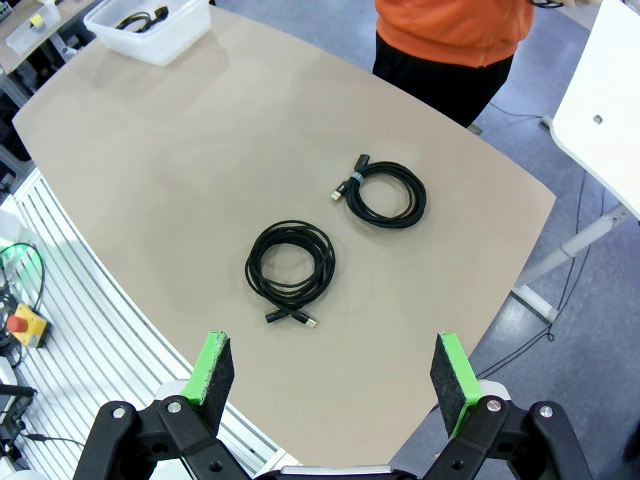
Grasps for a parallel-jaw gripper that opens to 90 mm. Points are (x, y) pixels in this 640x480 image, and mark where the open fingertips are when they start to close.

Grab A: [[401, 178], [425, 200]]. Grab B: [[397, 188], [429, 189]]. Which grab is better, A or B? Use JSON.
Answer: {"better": "B", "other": "finger_hits_object"}

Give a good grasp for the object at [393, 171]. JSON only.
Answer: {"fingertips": [[334, 183], [366, 191]]}

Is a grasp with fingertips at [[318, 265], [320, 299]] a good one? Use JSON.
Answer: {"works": false, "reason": "finger_hits_object"}

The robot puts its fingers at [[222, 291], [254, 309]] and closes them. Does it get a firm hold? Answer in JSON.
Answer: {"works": false, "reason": "misses"}

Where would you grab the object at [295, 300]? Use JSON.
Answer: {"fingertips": [[303, 276], [336, 288]]}

